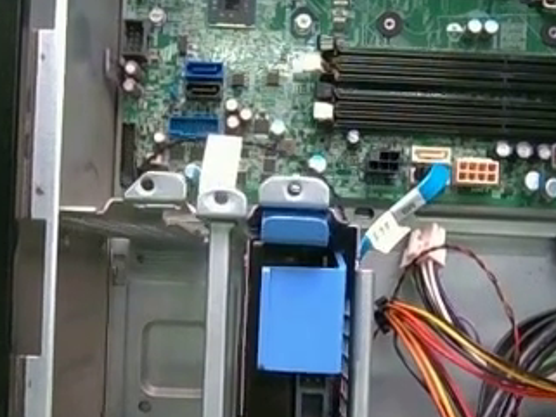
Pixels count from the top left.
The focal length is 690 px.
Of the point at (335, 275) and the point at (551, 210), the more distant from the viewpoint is the point at (551, 210).
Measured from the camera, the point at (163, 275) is 0.325 m away.
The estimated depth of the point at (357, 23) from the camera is 0.321 m.
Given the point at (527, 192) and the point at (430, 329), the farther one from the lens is the point at (527, 192).
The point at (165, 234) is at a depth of 0.278 m.
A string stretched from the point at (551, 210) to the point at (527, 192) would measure 0.017 m.
